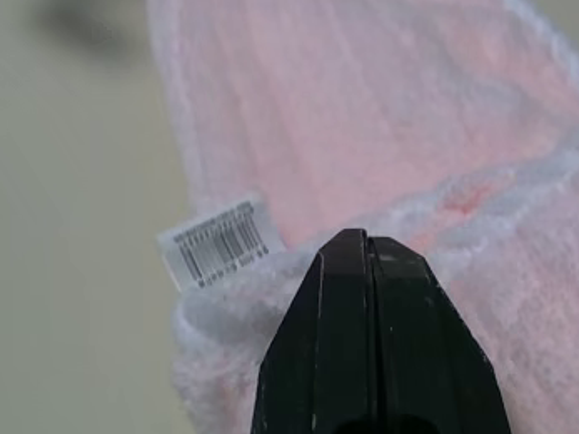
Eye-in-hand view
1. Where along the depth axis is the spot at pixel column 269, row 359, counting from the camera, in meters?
around 0.096m
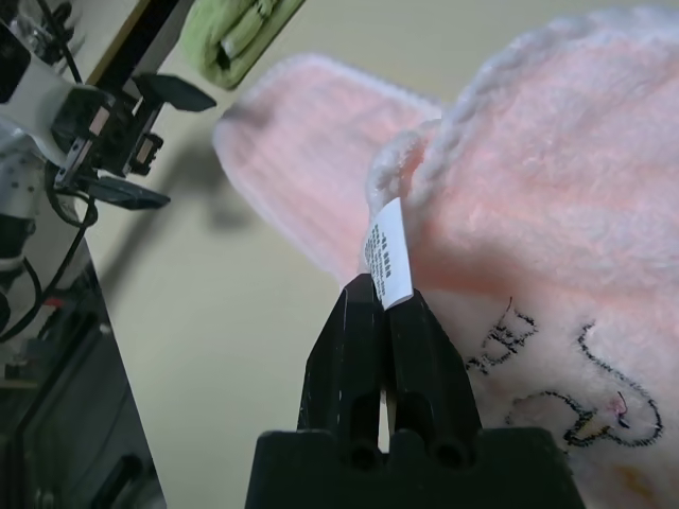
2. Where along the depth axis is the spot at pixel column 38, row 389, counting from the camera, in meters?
around 2.510m
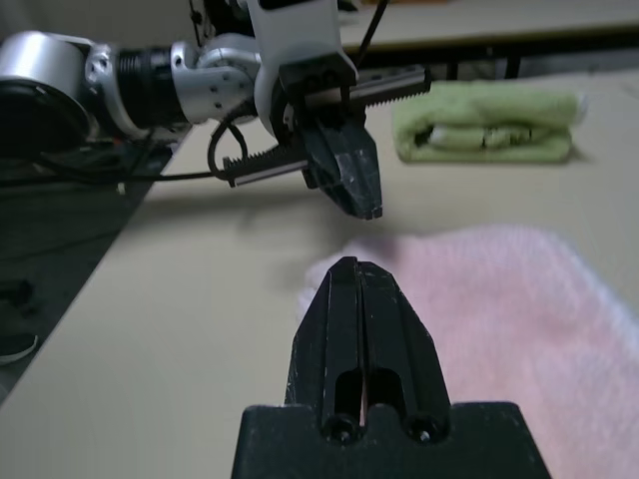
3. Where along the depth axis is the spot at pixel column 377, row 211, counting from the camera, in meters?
around 0.192m
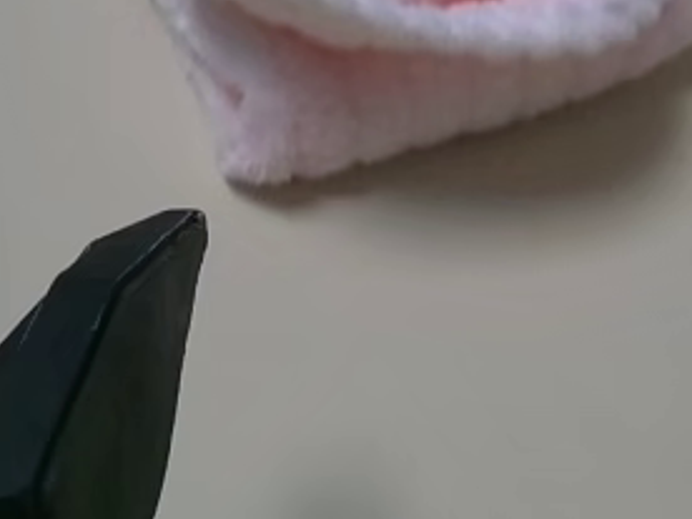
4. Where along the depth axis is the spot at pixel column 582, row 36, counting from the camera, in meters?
around 0.198m
